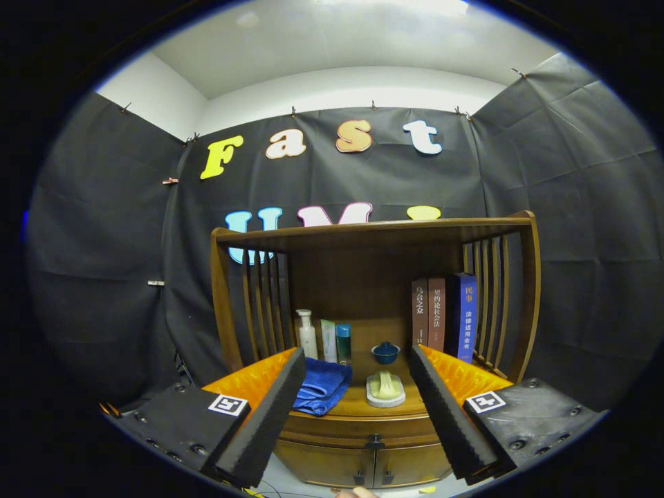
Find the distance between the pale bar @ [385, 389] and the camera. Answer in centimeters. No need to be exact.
The camera is 33 centimeters from the pale bar @ [385, 389].
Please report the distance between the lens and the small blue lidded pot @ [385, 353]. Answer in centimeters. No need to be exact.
Approximately 50 centimeters.
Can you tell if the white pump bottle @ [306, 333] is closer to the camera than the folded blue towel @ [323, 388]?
no
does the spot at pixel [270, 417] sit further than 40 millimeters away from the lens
yes
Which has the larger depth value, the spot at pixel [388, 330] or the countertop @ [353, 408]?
Probably the spot at pixel [388, 330].
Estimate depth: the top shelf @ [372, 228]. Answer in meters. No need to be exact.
Its depth is about 0.32 meters.
